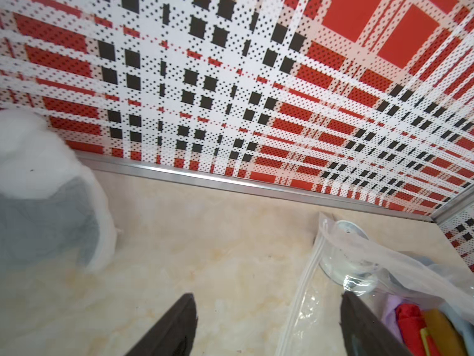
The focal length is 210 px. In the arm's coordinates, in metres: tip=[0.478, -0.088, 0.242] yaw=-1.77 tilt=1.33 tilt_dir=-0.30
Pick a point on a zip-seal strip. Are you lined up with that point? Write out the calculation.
Zip-seal strip: pixel (300, 291)
Where the gripper would land, going straight down: below the picture
Offset right in the picture ≈ 0.152 m
Offset up in the picture ≈ 0.115 m
Picture right, in the arm's axes = (cos(yaw), sin(yaw)) = (cos(-1.77), sin(-1.77)) = (-0.198, -0.980)
Picture up, in the arm's axes = (-sin(yaw), cos(yaw)) = (0.980, -0.198)
Move = offset right * picture right + offset up * picture up = 0.152 * (-0.198, -0.980) + 0.115 * (0.980, -0.198) = (0.083, -0.172) m
Goal = tip + move = (0.478, -0.088) + (0.083, -0.172) = (0.561, -0.260) m
Distance to move = sqrt(0.083^2 + (-0.172)^2) = 0.191 m
Lined up (within 0.02 m)? 0.191 >= 0.02, so no
